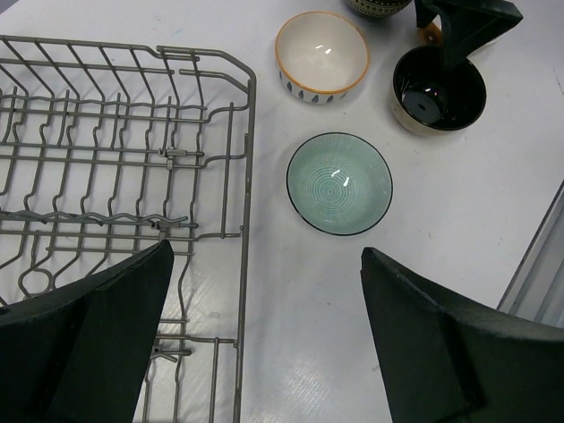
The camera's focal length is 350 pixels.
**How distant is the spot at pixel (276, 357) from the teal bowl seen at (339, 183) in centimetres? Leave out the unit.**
20.3

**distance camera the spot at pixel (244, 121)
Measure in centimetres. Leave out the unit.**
43.3

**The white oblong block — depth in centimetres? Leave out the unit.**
White oblong block not found

